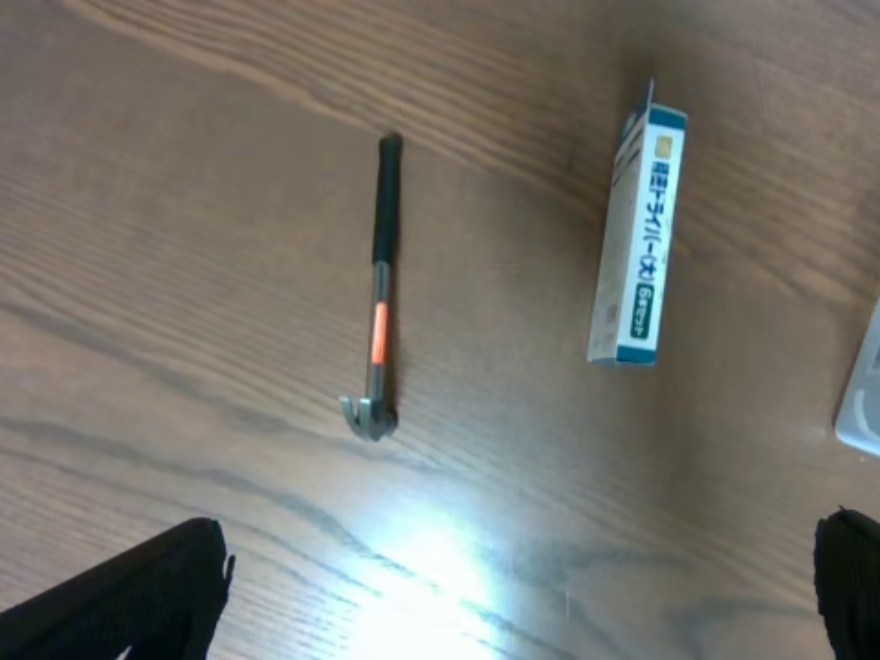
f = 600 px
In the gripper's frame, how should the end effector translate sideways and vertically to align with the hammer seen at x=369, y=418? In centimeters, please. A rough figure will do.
Go 8 cm to the left and 11 cm down.
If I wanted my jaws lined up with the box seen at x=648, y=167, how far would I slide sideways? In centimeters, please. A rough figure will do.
From here, 6 cm to the right.
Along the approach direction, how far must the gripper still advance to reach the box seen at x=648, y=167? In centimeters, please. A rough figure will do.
24 cm forward.
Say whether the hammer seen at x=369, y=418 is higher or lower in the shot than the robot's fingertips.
The hammer seen at x=369, y=418 is higher in the shot.
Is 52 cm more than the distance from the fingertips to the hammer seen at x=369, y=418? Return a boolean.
True
